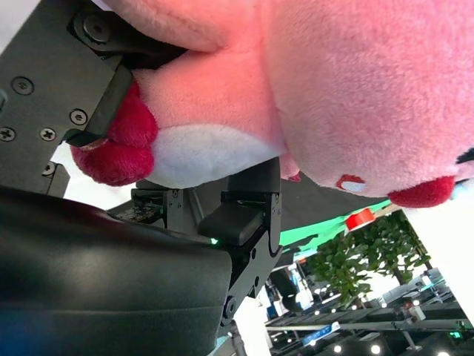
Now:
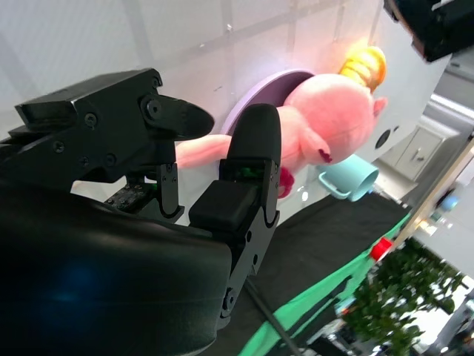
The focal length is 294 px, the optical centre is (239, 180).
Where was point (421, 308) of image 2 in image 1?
[379, 271]
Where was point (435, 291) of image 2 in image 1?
[399, 262]
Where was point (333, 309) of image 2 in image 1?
[289, 257]
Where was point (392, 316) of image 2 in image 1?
[352, 270]
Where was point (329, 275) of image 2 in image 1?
[290, 231]
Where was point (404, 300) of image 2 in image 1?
[367, 261]
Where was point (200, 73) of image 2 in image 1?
out of view
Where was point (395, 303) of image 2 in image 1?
[358, 260]
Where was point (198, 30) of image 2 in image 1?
out of view
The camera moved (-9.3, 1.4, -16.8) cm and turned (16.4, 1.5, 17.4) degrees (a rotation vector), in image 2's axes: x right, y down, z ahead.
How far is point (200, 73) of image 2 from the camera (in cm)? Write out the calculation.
Same point in image 1: out of view, so can't triangulate
Estimated depth: about 29.6 cm
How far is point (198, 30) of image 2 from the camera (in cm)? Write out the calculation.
Same point in image 1: out of view, so can't triangulate
Estimated depth: about 26.6 cm
